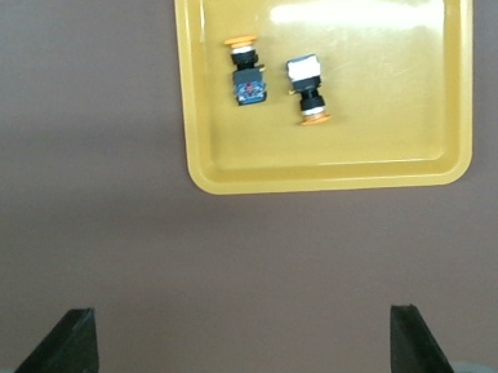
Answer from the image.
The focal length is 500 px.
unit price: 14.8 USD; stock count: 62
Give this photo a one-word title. Components
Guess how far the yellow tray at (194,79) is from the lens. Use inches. 23.0 in
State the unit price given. 14.8 USD
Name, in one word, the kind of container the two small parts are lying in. Tray
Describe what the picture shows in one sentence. Two small black parts with orange caps lie in a shallow yellow tray on a plain greyish-brown surface, with dark gripper fingers visible at the bottom corners.
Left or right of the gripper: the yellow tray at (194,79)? Left
